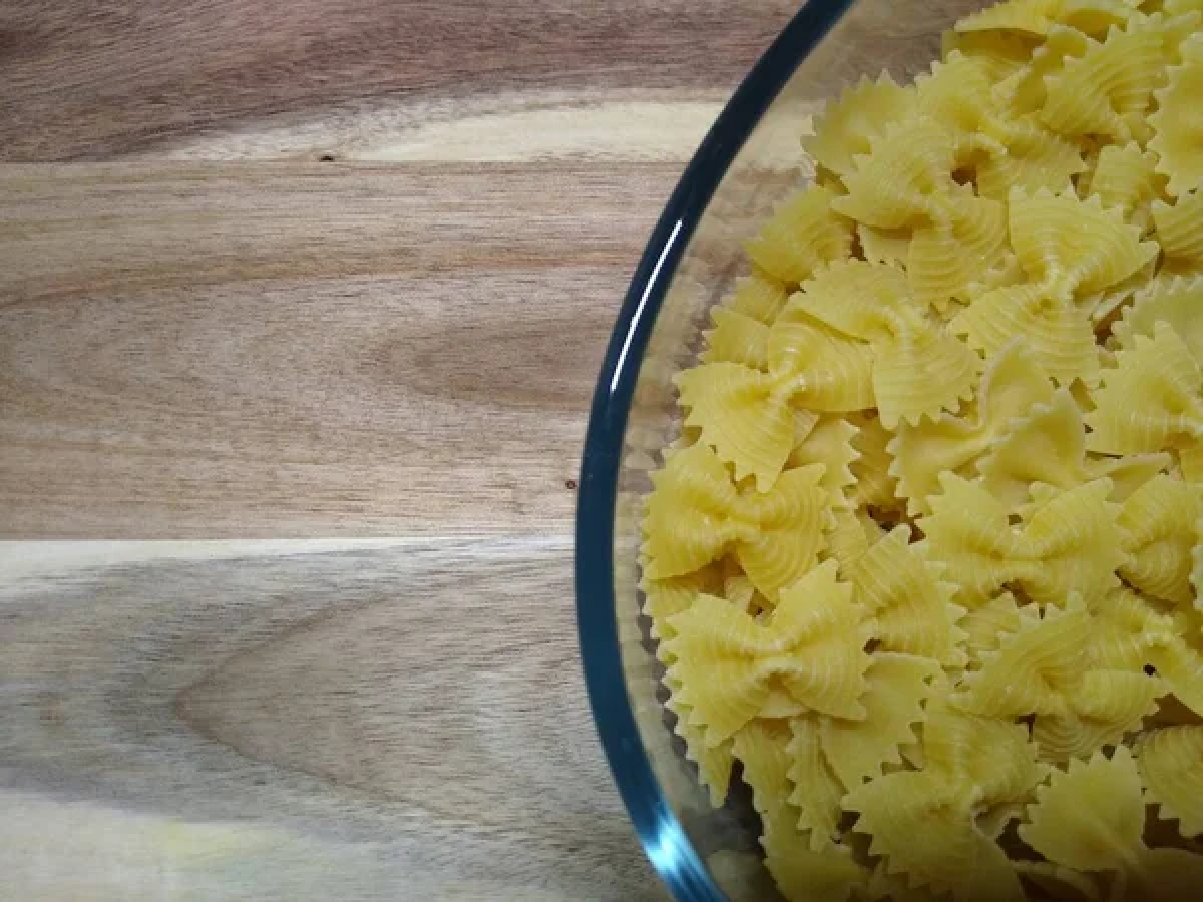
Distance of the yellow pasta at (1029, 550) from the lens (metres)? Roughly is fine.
About 0.37 metres
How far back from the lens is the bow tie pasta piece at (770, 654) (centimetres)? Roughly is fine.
About 36 centimetres
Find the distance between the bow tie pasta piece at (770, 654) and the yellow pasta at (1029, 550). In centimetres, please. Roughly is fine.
About 5 centimetres
